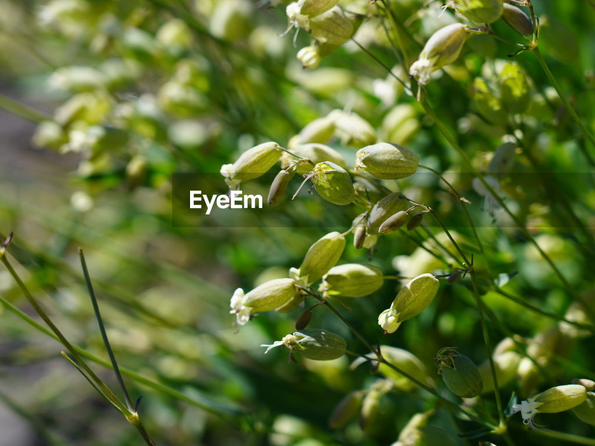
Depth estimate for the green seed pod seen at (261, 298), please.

235 mm

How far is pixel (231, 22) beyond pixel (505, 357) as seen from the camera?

96 mm

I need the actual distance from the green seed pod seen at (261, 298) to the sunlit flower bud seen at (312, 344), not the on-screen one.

18 mm

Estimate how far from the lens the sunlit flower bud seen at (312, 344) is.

229 mm

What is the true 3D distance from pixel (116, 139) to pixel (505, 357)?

150 mm

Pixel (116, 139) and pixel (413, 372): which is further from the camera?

pixel (116, 139)

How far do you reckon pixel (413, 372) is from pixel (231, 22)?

160 mm

